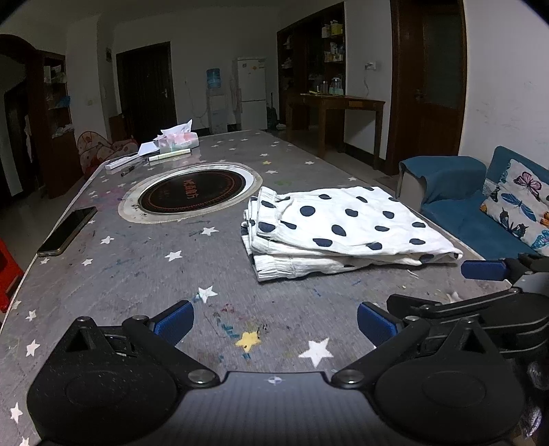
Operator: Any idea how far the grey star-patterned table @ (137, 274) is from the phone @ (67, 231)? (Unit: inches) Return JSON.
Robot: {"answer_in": 9.9}
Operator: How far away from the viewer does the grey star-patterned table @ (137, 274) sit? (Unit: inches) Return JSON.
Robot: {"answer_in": 11.2}
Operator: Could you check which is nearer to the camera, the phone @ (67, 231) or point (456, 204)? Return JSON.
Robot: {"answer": "phone @ (67, 231)"}
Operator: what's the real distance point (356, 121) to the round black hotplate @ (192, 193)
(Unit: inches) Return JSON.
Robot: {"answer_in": 110.1}
